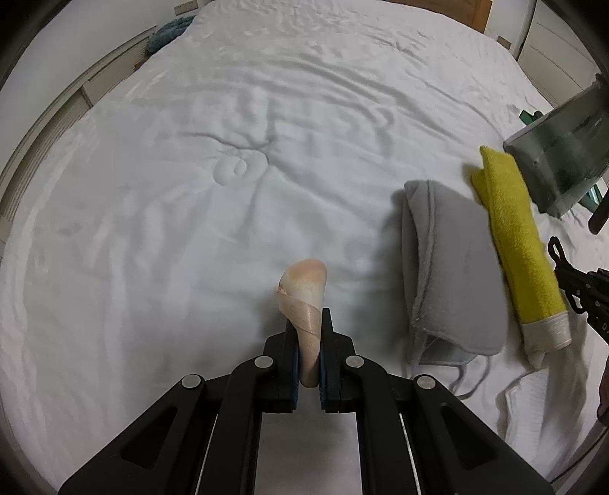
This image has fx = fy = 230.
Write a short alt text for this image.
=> Robot gripper above a white sheet
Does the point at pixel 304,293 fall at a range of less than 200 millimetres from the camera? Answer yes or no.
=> Yes.
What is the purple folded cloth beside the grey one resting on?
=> It's yellow, not purple, and rests on the white sheet.
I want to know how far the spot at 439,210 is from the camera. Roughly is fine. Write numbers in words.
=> One hundred nine millimetres.
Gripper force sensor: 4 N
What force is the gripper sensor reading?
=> The gripper force sensor reads 4 N.
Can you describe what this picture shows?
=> A black gripper holds a small peach-coloured object over a wrinkled white sheet, with folded cloths lying off to the right.
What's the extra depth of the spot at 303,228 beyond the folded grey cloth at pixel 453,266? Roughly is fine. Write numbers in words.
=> Fifty millimetres.
